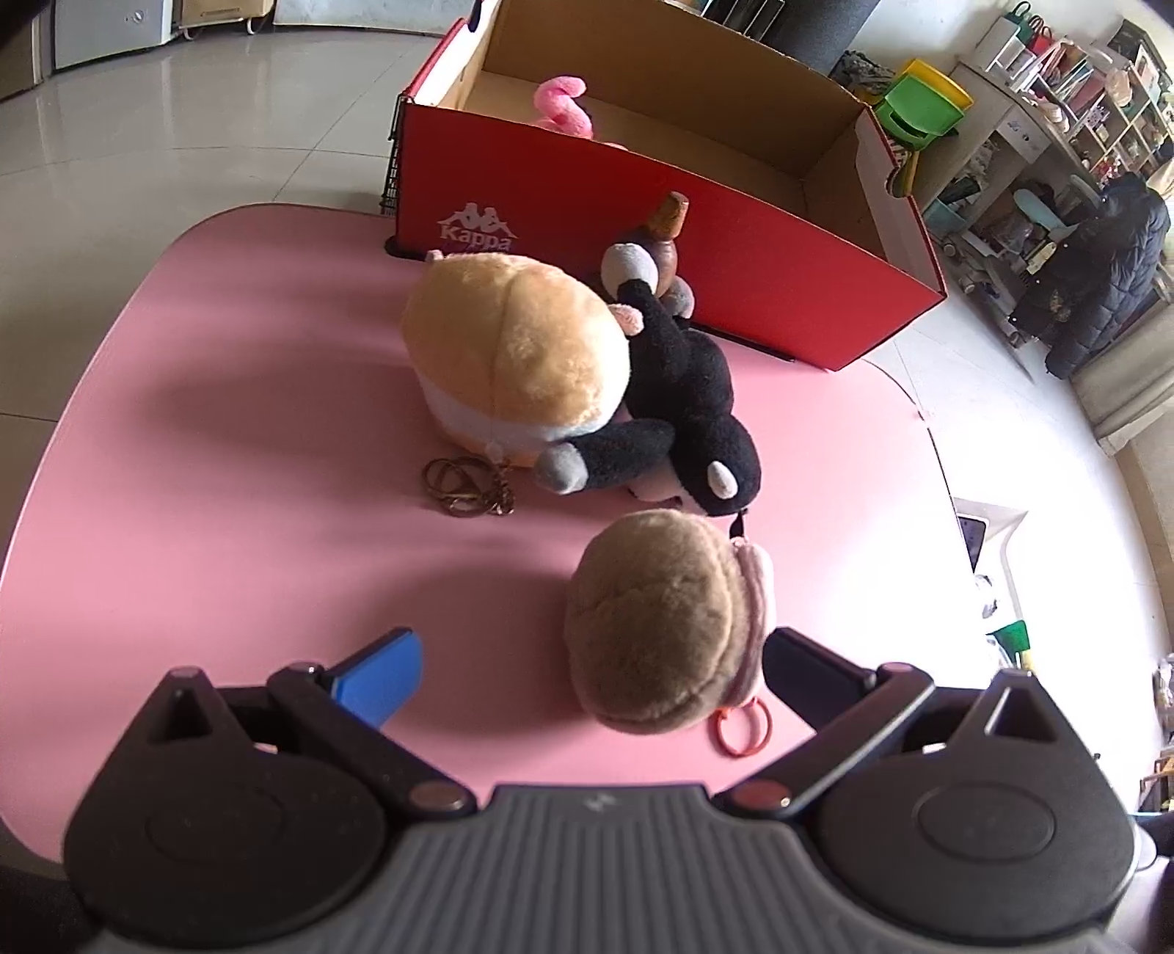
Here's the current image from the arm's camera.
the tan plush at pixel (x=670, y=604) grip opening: 72 mm
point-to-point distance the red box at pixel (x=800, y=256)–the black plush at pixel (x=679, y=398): 127 mm
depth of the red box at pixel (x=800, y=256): 262 mm
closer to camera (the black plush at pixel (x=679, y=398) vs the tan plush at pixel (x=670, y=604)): the tan plush
